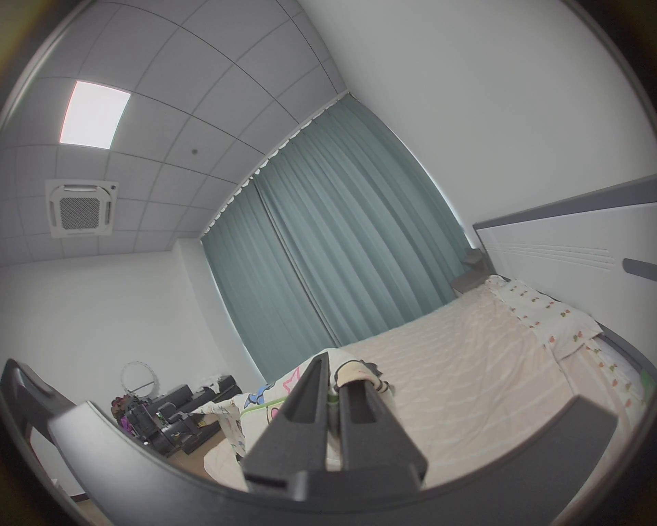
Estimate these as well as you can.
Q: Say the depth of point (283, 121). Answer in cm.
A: 172 cm
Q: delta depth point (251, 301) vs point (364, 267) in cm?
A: 63 cm
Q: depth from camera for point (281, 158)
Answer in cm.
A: 206 cm
